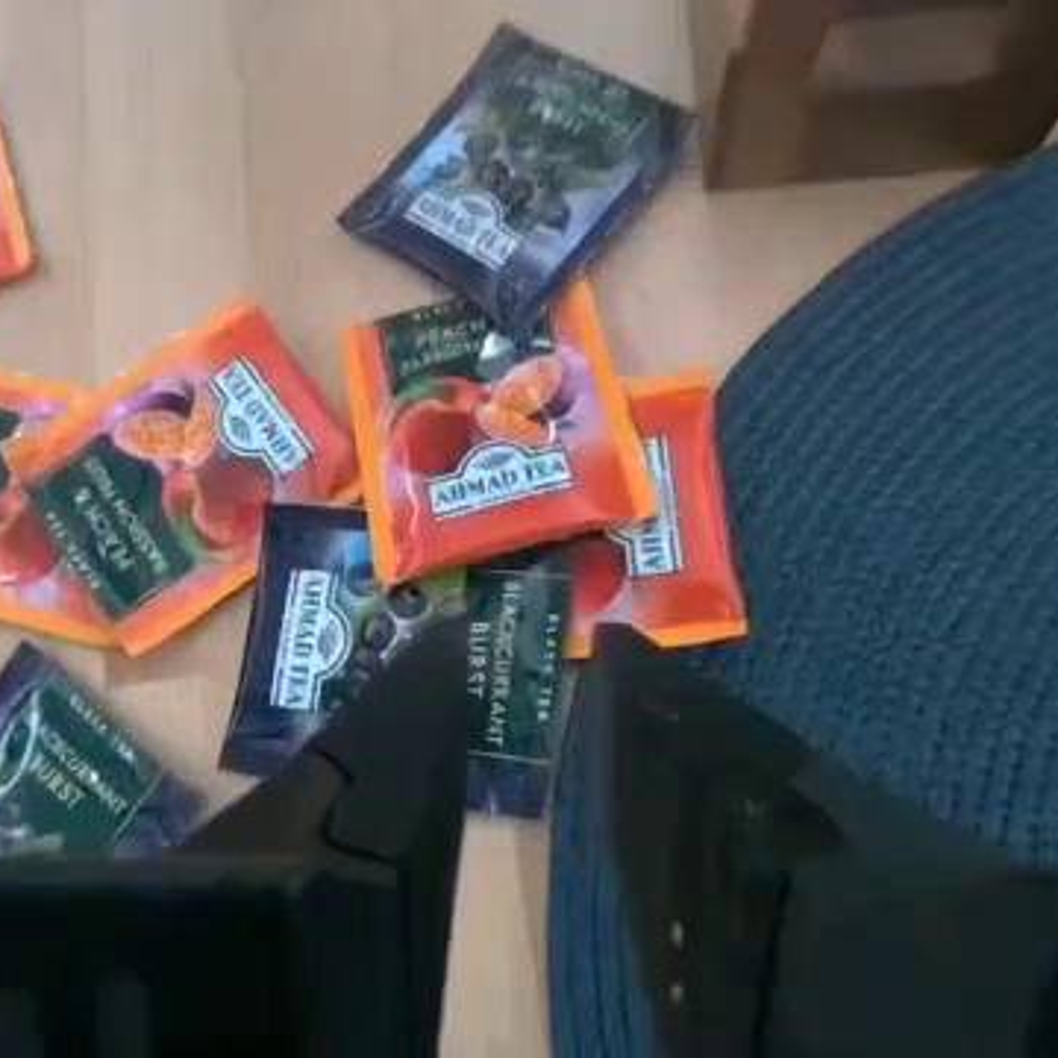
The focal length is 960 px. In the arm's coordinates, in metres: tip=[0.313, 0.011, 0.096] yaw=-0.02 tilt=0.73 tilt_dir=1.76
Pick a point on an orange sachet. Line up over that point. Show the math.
Orange sachet: pixel (492, 427)
Where the gripper would land: (578, 776)
Offset right in the picture ≈ -0.017 m
Offset up in the picture ≈ 0.079 m
Picture right, in the arm's axes = (cos(yaw), sin(yaw)) = (cos(-0.02), sin(-0.02)) = (1.000, -0.020)
Picture up, in the arm's axes = (-sin(yaw), cos(yaw)) = (0.020, 1.000)
Move = offset right * picture right + offset up * picture up = -0.017 * (1.000, -0.020) + 0.079 * (0.020, 1.000) = (-0.015, 0.079) m
Target = tip + move = (0.313, 0.011) + (-0.015, 0.079) = (0.298, 0.090) m
Distance to move = sqrt((-0.015)^2 + 0.079^2) = 0.080 m
Lined up before moving (within 0.02 m)? 0.080 >= 0.02, so no
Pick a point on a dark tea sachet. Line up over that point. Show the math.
Dark tea sachet: pixel (36, 789)
Where the gripper would land: (578, 776)
Offset right in the picture ≈ -0.125 m
Offset up in the picture ≈ -0.002 m
Picture right, in the arm's axes = (cos(yaw), sin(yaw)) = (cos(-0.02), sin(-0.02)) = (1.000, -0.020)
Picture up, in the arm's axes = (-sin(yaw), cos(yaw)) = (0.020, 1.000)
Move = offset right * picture right + offset up * picture up = -0.125 * (1.000, -0.020) + (-0.002) * (0.020, 1.000) = (-0.125, 0.001) m
Target = tip + move = (0.313, 0.011) + (-0.125, 0.001) = (0.188, 0.012) m
Distance to move = sqrt((-0.125)^2 + 0.001^2) = 0.125 m
Lined up before moving (within 0.02 m)? 0.125 >= 0.02, so no
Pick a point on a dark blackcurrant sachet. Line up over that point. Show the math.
Dark blackcurrant sachet: pixel (336, 621)
Where the gripper would land: (578, 776)
Offset right in the picture ≈ -0.054 m
Offset up in the picture ≈ 0.035 m
Picture right, in the arm's axes = (cos(yaw), sin(yaw)) = (cos(-0.02), sin(-0.02)) = (1.000, -0.020)
Picture up, in the arm's axes = (-sin(yaw), cos(yaw)) = (0.020, 1.000)
Move = offset right * picture right + offset up * picture up = -0.054 * (1.000, -0.020) + 0.035 * (0.020, 1.000) = (-0.053, 0.036) m
Target = tip + move = (0.313, 0.011) + (-0.053, 0.036) = (0.260, 0.047) m
Distance to move = sqrt((-0.053)^2 + 0.036^2) = 0.064 m
Lined up before moving (within 0.02 m)? 0.064 >= 0.02, so no
